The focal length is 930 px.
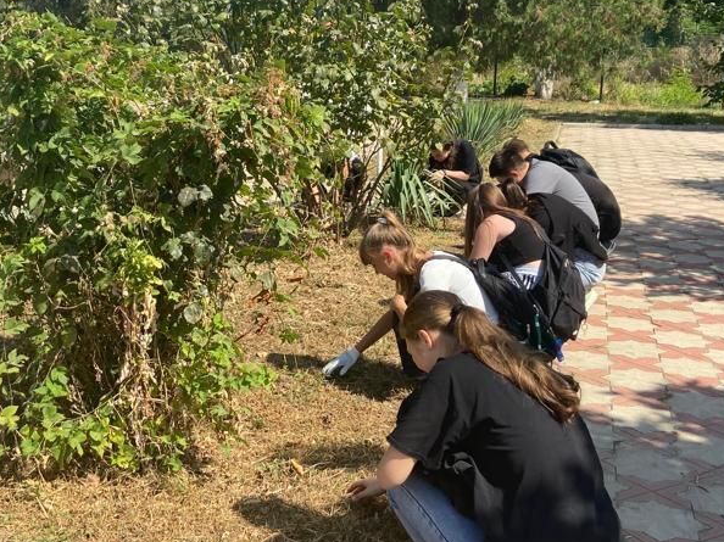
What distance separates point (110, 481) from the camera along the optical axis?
356cm

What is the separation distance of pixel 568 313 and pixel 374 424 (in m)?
1.10

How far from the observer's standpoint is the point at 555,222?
5286 millimetres

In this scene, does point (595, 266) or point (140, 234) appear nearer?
point (140, 234)

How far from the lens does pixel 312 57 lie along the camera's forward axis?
6658 millimetres

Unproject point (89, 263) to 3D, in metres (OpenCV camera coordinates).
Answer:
(-0.97, -0.03, 3.24)

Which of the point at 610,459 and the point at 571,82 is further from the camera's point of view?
the point at 571,82

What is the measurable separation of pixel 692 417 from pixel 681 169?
1004cm

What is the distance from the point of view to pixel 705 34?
47142 millimetres

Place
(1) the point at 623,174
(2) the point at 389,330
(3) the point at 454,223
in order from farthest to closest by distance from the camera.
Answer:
(1) the point at 623,174, (3) the point at 454,223, (2) the point at 389,330

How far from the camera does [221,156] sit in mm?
3100

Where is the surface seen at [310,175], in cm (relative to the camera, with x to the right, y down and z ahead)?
(-19, -34, 332)

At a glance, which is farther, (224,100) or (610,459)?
(610,459)

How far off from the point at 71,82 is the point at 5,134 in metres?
0.36

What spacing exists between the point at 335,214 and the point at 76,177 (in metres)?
4.36

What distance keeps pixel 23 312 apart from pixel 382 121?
4068 mm

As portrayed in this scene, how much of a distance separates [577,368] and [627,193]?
6.88 metres

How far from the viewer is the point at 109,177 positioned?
3.14m

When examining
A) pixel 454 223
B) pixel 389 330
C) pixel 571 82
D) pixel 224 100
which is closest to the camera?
pixel 224 100

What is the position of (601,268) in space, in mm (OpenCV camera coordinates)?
(1387, -17, 5540)

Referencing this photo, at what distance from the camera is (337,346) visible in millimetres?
5396

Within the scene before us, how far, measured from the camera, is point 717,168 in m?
14.2

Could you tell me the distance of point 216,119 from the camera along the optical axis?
3.04m
